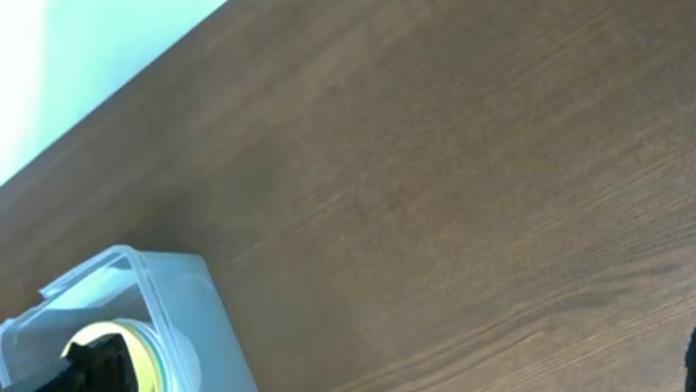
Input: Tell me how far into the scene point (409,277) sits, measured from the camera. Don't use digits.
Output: eighteen inches
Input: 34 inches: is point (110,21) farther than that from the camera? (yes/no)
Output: no
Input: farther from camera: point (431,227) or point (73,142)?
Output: point (73,142)
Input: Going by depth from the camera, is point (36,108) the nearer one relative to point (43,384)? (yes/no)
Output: no
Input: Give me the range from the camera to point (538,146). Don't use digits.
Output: sixteen inches
